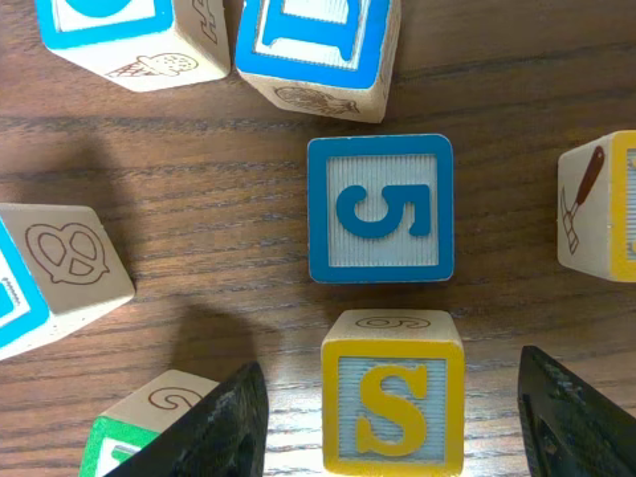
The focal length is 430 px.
What left-right shift would put the TCP in line with the green block?
(A) 5.7 cm right (B) 5.7 cm left
(B) 5.7 cm left
Homework: in the wrist camera image, how far above or below the gripper axis is the green block?
0.9 cm down.
How far does the green block lie from the point of view of this shot?
(A) 9.3 cm (B) 6.4 cm
(A) 9.3 cm
